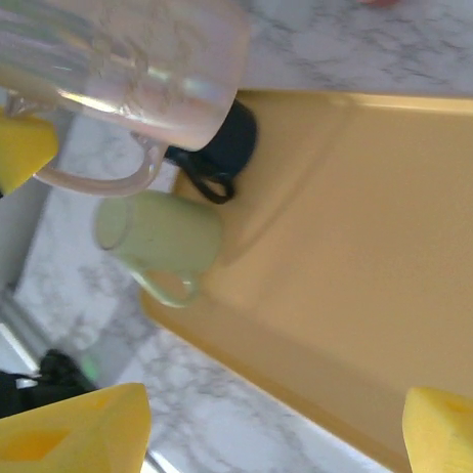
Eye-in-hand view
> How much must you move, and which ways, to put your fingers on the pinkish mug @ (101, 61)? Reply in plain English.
About 8.2 cm to the left, 7.3 cm up and 13.3 cm forward.
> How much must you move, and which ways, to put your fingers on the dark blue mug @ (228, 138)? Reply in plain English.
About 4.7 cm to the left, 0.8 cm up and 32.2 cm forward.
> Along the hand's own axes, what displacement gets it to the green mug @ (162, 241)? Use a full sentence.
Go 10.5 cm to the left, 7.5 cm down and 26.6 cm forward.
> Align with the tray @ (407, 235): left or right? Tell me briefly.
Easy: right.
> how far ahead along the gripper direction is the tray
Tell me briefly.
21.6 cm in the pointing direction.
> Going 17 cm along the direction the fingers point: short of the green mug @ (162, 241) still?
yes
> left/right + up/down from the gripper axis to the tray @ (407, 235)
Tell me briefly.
Move 10.0 cm to the right and 4.8 cm down.
